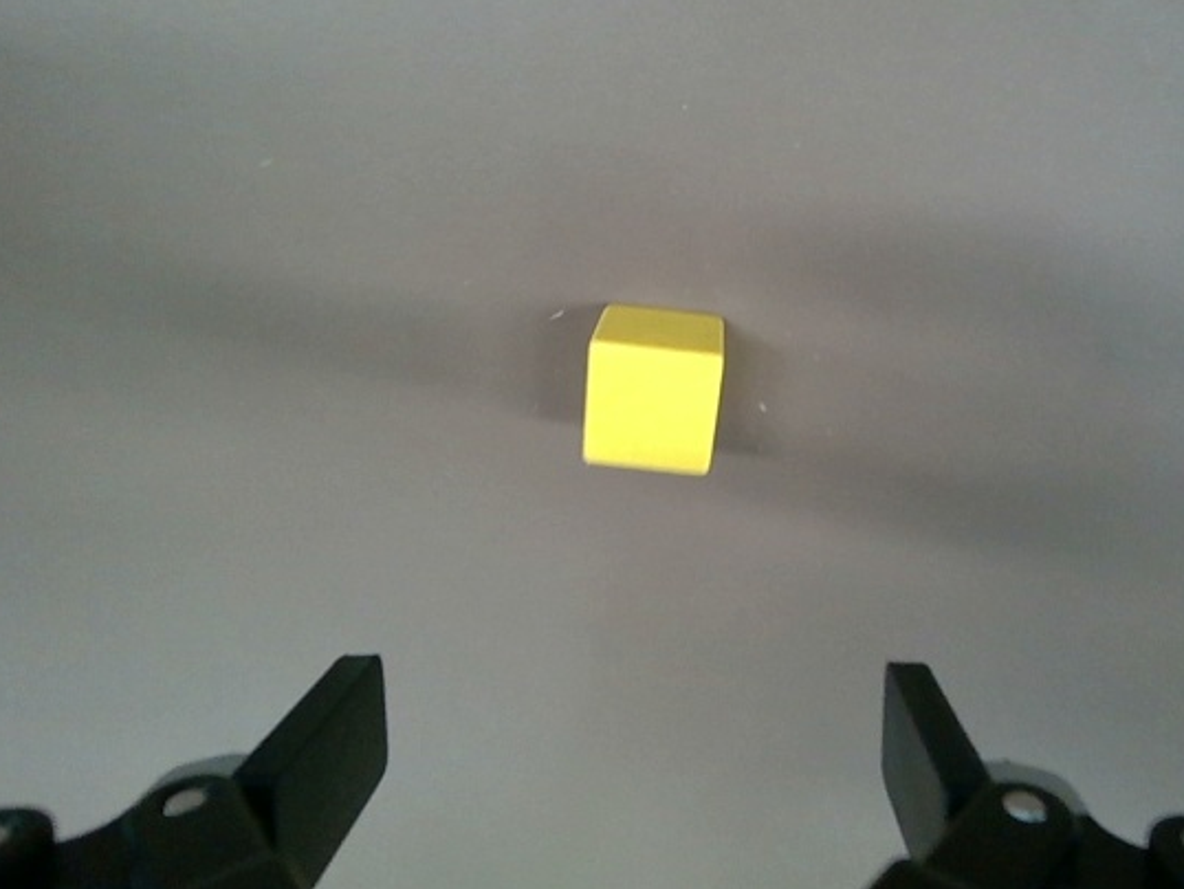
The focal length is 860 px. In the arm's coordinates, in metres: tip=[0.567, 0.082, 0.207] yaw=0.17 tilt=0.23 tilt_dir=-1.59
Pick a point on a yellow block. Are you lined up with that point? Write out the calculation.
Yellow block: pixel (656, 359)
Going straight down, the gripper lands at: (683, 387)
Gap right in the image ≈ -0.009 m
Gap up in the image ≈ 0.011 m
Image right, in the arm's axes = (cos(yaw), sin(yaw)) = (cos(0.17), sin(0.17)) = (0.986, 0.169)
Image up, in the arm's axes = (-sin(yaw), cos(yaw)) = (-0.169, 0.986)
Move = gap right × image right + gap up × image up = -0.009 × (0.986, 0.169) + 0.011 × (-0.169, 0.986) = (-0.011, 0.009) m
New position = tip + move = (0.567, 0.082) + (-0.011, 0.009) = (0.556, 0.091) m
Length of the move = √((-0.011)² + 0.009²) = 0.014 m
Lined up (within 0.02 m)? 0.014 < 0.02, so yes
